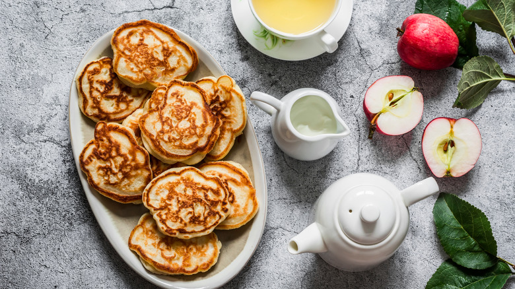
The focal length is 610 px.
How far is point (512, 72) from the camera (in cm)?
77.8
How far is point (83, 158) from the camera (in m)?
0.69
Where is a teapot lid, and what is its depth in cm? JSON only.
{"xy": [366, 214], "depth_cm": 59.4}
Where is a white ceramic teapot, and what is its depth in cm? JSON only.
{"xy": [360, 220], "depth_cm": 62.3}
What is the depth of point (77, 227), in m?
0.74
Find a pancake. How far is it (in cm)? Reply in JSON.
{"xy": [172, 250], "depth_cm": 69.8}
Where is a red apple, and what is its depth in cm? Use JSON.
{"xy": [427, 42], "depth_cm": 72.5}
